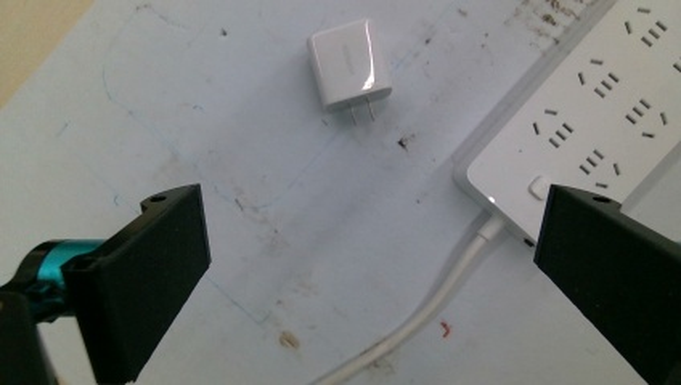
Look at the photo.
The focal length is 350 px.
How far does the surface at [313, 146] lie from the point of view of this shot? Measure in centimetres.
Around 25.2cm.
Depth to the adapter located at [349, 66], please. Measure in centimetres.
Around 22.5cm.
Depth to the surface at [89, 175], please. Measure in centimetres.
The surface at [89, 175] sits about 26.0cm away.
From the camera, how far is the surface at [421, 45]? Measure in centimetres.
24.9cm or so.
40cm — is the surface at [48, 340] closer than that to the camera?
yes
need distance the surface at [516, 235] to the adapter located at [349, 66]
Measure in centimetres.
roughly 15.7cm
